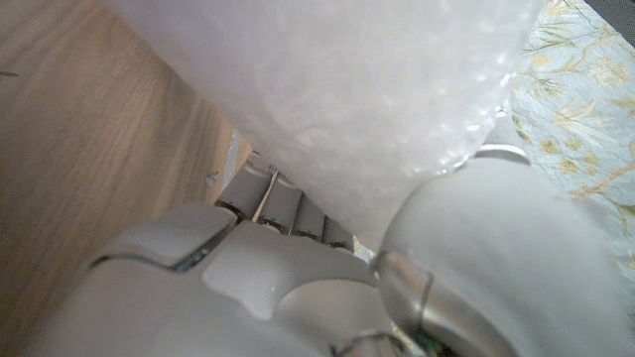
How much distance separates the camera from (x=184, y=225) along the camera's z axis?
2.59 inches

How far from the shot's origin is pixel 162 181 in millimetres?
209

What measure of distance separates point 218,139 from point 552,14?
2.972 ft

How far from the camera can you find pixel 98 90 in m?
0.168

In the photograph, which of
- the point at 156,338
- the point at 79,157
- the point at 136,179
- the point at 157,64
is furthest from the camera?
the point at 157,64

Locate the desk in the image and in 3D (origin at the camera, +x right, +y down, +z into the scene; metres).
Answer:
(89, 178), at (-0.162, -0.005, 0.154)

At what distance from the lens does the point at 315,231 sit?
100mm

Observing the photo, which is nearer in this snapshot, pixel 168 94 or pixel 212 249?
pixel 212 249

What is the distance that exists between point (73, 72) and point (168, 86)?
8.2 centimetres

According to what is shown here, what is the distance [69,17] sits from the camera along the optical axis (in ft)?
0.520

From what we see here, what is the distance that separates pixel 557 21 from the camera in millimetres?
588

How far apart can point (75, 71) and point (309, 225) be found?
0.200m

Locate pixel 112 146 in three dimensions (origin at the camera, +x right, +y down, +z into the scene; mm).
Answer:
(-163, -29, 172)

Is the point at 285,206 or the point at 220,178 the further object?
the point at 220,178

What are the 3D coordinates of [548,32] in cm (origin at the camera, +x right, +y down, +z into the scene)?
(59.7, -37.6, 58.1)

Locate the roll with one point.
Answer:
(346, 89)

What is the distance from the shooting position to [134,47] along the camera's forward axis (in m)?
0.203

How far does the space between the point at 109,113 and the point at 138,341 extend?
20.4 cm

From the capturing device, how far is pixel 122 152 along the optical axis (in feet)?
0.584
